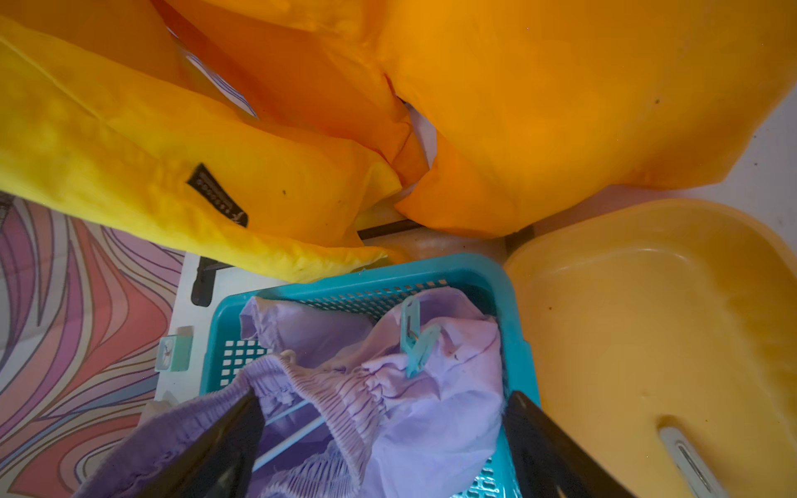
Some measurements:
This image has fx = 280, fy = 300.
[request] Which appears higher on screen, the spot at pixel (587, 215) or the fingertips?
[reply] In the camera image, the spot at pixel (587, 215) appears higher than the fingertips.
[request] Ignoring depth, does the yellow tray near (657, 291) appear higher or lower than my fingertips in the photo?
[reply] In the photo, the yellow tray near (657, 291) appears higher than the fingertips.
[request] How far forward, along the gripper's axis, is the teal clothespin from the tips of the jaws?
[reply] That'd be 0.080 m.
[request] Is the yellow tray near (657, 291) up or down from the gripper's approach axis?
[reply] The gripper should go down.
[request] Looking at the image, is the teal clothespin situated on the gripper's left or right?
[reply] Right, I think.
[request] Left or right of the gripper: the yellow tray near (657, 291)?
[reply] Confirmed: right.
